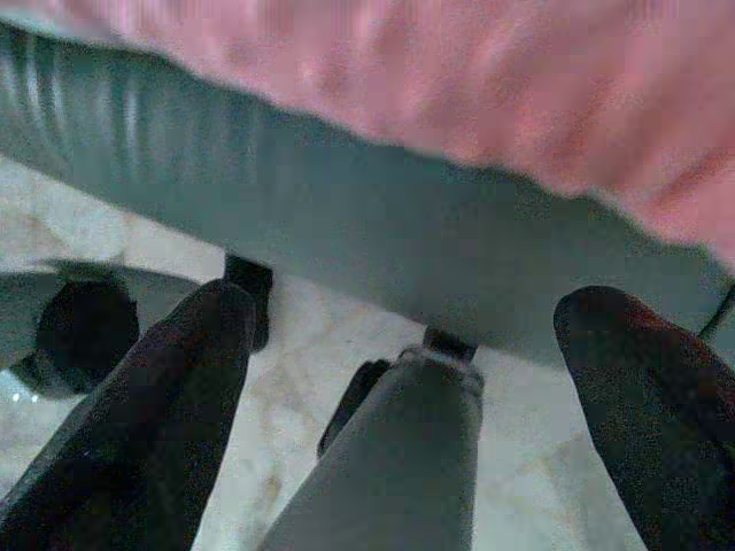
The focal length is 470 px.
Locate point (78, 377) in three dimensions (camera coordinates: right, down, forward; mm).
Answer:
(-232, 85, 372)

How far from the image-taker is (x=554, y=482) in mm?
628

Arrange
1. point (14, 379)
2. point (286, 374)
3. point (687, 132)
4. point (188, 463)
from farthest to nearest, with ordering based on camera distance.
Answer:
point (286, 374)
point (14, 379)
point (687, 132)
point (188, 463)

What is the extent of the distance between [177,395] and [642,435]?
0.069m

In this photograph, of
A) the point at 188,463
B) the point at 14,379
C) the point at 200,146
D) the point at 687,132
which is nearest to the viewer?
the point at 188,463

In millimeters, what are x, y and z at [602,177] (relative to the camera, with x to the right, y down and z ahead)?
(56, -23, 111)

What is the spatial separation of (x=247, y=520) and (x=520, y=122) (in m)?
0.840

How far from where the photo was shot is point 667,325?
79 millimetres

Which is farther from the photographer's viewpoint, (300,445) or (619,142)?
(300,445)

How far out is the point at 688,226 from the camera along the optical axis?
11.0 cm

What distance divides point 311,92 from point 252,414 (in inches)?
27.38

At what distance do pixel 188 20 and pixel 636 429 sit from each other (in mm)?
140

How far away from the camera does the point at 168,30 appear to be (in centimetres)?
13.3

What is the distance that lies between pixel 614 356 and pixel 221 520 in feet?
2.842

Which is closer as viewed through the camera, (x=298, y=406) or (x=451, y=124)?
(x=451, y=124)

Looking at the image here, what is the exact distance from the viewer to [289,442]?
2.396ft

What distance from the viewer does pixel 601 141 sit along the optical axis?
0.103 metres

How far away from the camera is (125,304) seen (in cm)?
42.2

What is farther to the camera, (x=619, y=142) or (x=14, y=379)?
(x=14, y=379)

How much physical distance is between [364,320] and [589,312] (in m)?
0.585

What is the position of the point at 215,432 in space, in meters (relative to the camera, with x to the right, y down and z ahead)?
(-0.025, 0.026, 0.076)

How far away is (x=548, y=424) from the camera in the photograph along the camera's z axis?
619 mm

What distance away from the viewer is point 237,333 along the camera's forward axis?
89 mm
